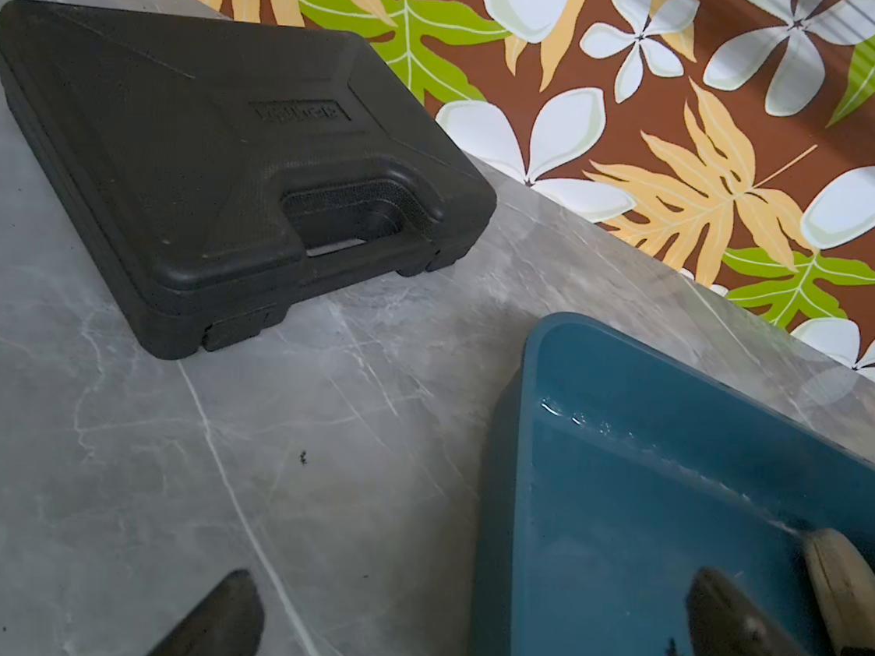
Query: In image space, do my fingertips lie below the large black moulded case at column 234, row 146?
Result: yes
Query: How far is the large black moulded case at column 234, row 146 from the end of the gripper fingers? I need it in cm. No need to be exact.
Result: 25
